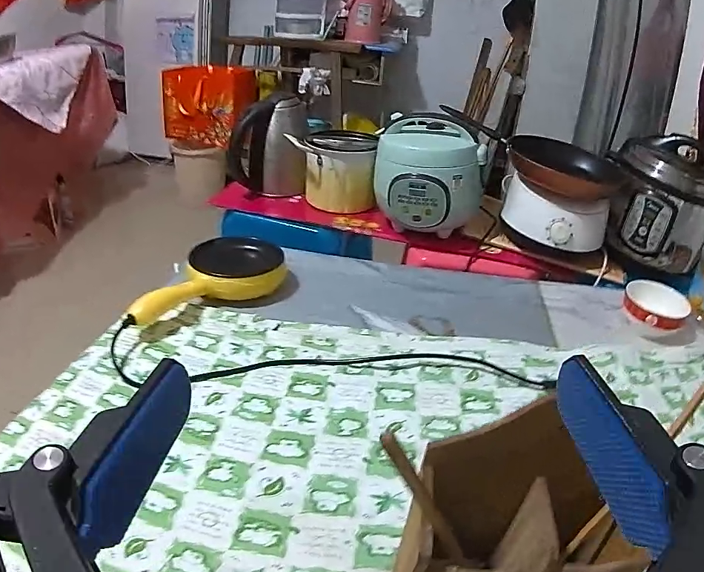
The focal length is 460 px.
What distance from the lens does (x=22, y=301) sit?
127.6 cm

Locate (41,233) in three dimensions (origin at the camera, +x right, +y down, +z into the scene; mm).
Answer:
(-1271, -176, 1540)

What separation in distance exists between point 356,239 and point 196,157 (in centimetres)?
121.0

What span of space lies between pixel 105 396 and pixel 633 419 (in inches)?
18.93

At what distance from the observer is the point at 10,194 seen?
3.962 ft

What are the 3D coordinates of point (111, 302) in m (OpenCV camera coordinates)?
(-0.788, 0.073, 1.350)

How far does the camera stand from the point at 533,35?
1.784 m

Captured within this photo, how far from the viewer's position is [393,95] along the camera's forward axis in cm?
225.2

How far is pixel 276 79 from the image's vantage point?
1972mm

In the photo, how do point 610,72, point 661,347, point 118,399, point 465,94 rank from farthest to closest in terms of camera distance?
1. point 465,94
2. point 610,72
3. point 661,347
4. point 118,399

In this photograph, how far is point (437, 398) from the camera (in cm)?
48.8

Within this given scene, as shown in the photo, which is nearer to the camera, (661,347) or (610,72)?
(661,347)

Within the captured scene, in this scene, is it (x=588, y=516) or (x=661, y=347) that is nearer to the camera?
(x=588, y=516)

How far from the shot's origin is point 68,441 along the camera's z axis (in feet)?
1.184

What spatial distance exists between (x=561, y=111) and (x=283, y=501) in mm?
2184

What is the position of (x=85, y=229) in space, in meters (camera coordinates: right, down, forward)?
(-1.157, -0.213, 1.721)

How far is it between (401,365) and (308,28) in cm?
181.2

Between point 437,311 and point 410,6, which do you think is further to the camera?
point 410,6

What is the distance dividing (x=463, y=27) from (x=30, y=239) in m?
2.242

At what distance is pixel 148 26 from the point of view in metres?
1.945

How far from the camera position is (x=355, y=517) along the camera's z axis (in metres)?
0.347

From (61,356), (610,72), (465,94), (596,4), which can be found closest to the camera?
(61,356)

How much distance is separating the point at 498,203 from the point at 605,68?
1495mm
